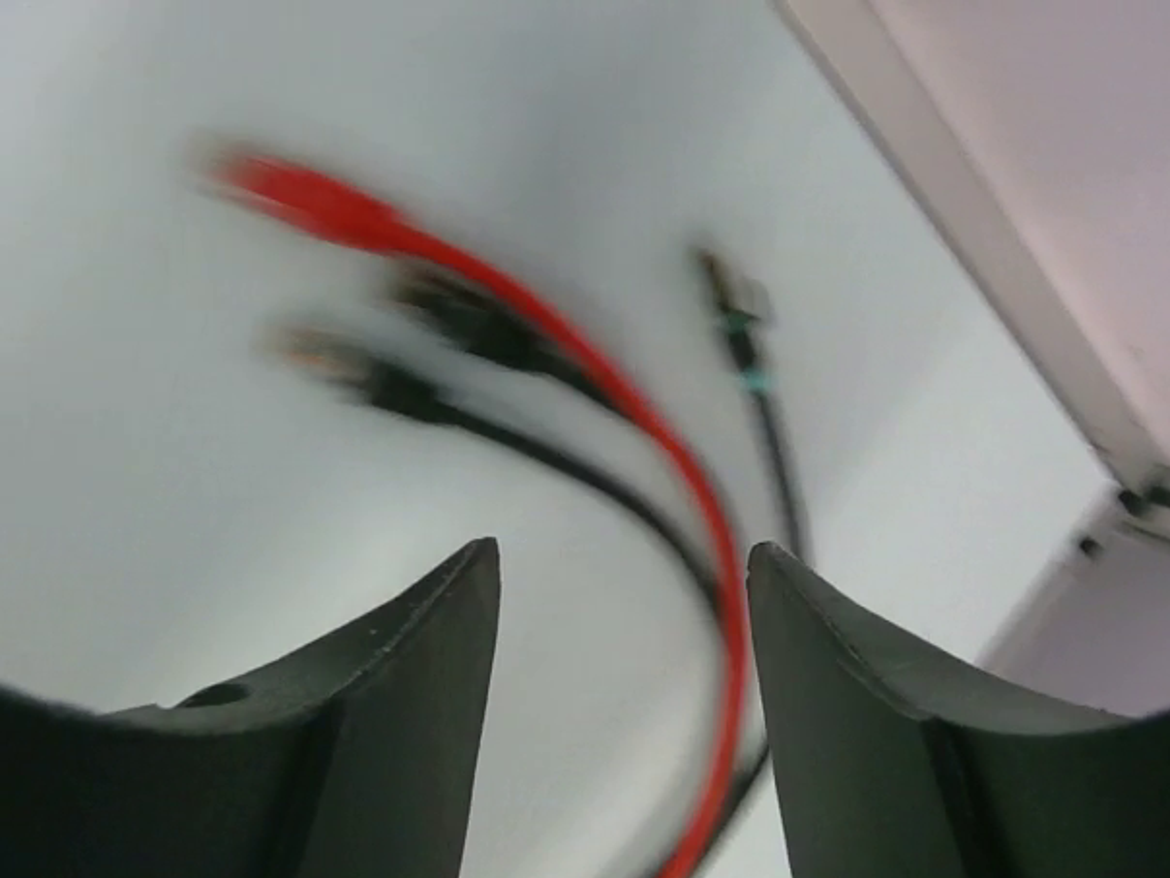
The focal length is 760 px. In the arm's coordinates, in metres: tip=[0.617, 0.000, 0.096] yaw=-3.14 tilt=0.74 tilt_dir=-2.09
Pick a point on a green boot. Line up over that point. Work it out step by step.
Green boot: pixel (756, 369)
Spot straight below the gripper: (518, 469)
Offset right in the picture ≈ 0.078 m
Offset up in the picture ≈ 0.024 m
Picture right, in the arm's axes = (cos(yaw), sin(yaw)) = (cos(-3.14), sin(-3.14)) = (-1.000, -0.002)
Picture up, in the arm's axes = (-sin(yaw), cos(yaw)) = (0.002, -1.000)
Move = offset right × picture right + offset up × picture up = 0.078 × (-1.000, -0.002) + 0.024 × (0.002, -1.000) = (-0.078, -0.024) m
New position = tip + move = (0.617, 0.000) + (-0.078, -0.024) = (0.539, -0.024) m
Distance to move = √((-0.078)² + (-0.024)²) = 0.082 m
Lined up before moving (within 0.02 m)? 0.082 ≥ 0.02, so no
